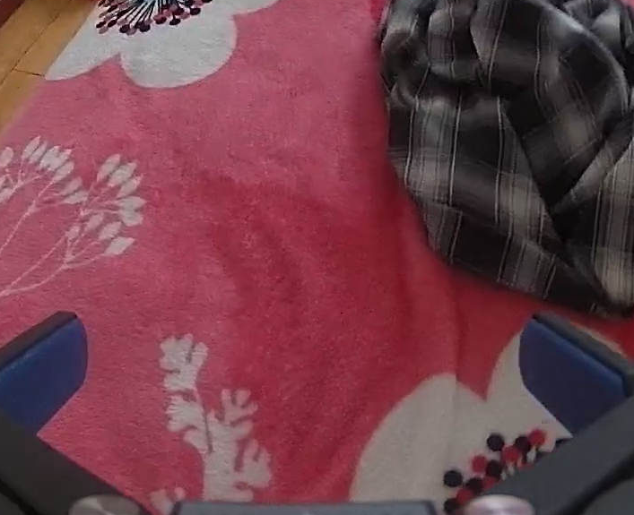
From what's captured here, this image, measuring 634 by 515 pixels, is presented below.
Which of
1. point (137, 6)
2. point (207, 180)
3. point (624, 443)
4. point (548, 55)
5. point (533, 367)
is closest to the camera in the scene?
point (624, 443)

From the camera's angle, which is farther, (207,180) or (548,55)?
(207,180)

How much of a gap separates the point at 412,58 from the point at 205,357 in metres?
0.252

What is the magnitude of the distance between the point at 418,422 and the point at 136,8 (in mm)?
422

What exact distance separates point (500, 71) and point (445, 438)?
227 mm

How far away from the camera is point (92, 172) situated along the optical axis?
1.474ft

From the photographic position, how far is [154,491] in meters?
0.339

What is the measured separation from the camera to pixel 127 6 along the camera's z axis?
0.551 meters

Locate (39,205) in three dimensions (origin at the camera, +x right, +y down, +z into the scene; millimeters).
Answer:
(-193, -32, 439)

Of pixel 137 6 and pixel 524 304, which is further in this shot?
pixel 137 6

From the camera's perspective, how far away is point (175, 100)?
1.575 feet

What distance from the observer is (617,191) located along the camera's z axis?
0.363 meters

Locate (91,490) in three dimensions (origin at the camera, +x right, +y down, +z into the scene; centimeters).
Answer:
(-2.4, 2.6, 6.8)

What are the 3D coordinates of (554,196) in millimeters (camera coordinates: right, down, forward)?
(145, -34, 390)

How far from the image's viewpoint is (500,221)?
383mm

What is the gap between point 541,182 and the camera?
0.391 metres

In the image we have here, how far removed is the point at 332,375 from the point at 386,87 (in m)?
0.220

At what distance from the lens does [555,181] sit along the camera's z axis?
387mm

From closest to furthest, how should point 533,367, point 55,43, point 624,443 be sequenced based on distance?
point 624,443 < point 533,367 < point 55,43

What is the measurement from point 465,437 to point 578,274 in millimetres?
118

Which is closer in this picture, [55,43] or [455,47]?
[455,47]

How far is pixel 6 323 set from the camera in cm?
39.1

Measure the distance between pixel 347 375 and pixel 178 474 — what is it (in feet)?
0.352
